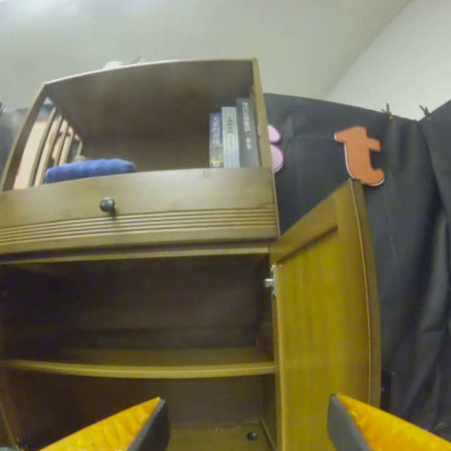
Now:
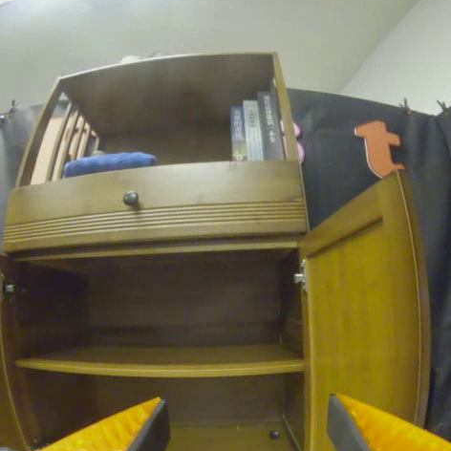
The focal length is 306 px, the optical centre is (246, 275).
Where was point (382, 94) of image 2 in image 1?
[366, 99]
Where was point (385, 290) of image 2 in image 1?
[340, 296]
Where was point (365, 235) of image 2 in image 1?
[325, 242]
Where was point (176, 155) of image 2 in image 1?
[153, 161]
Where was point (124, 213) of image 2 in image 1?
[102, 219]
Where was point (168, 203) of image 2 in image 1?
[144, 209]
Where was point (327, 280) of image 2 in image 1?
[293, 285]
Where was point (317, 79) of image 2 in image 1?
[302, 84]
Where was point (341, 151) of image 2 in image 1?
[321, 156]
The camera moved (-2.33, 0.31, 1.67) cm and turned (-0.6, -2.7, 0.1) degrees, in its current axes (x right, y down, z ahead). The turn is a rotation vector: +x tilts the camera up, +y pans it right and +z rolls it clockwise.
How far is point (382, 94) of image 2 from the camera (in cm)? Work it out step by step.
Match in image 1: (366, 99)
Lens distortion: too large to triangulate
Depth ~ 171.0 cm
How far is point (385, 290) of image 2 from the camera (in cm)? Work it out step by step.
Match in image 1: (340, 296)
Lens distortion: too large to triangulate
Depth ~ 25.2 cm
